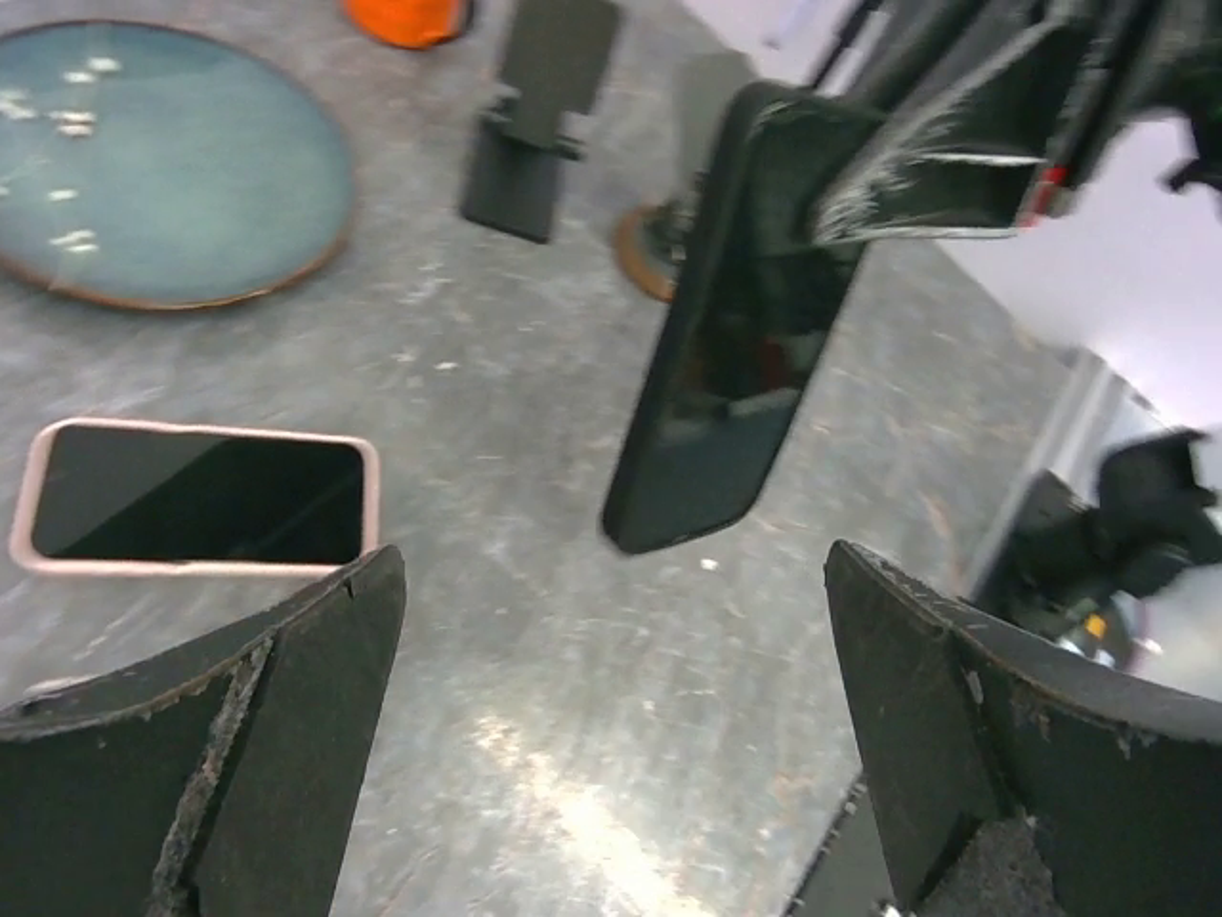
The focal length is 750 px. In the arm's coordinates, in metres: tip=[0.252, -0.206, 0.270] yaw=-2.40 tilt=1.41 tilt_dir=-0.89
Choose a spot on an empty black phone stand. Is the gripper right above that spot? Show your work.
Empty black phone stand: pixel (541, 106)
Where the gripper would land: (431, 749)
Offset right in the picture ≈ 0.010 m
Offset up in the picture ≈ 0.375 m
Picture right, in the arm's axes = (cos(yaw), sin(yaw)) = (cos(-2.40), sin(-2.40)) = (-0.737, -0.675)
Picture up, in the arm's axes = (-sin(yaw), cos(yaw)) = (0.675, -0.737)
Move = offset right × picture right + offset up × picture up = 0.010 × (-0.737, -0.675) + 0.375 × (0.675, -0.737) = (0.246, -0.283) m
Goal = tip + move = (0.252, -0.206) + (0.246, -0.283) = (0.498, -0.489) m
Distance to move = √(0.246² + (-0.283)²) = 0.375 m
Lined up (within 0.02 m)? 0.375 ≥ 0.02, so no
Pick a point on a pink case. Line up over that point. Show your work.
Pink case: pixel (191, 497)
Where the gripper would land: (431, 749)
Offset right in the picture ≈ -0.130 m
Offset up in the picture ≈ 0.105 m
Picture right, in the arm's axes = (cos(yaw), sin(yaw)) = (cos(-2.40), sin(-2.40)) = (-0.737, -0.675)
Picture up, in the arm's axes = (-sin(yaw), cos(yaw)) = (0.675, -0.737)
Move = offset right × picture right + offset up × picture up = -0.130 × (-0.737, -0.675) + 0.105 × (0.675, -0.737) = (0.167, 0.010) m
Goal = tip + move = (0.252, -0.206) + (0.167, 0.010) = (0.419, -0.196) m
Distance to move = √(0.167² + 0.010²) = 0.167 m
Lined up before the move (within 0.02 m)? 0.167 ≥ 0.02, so no
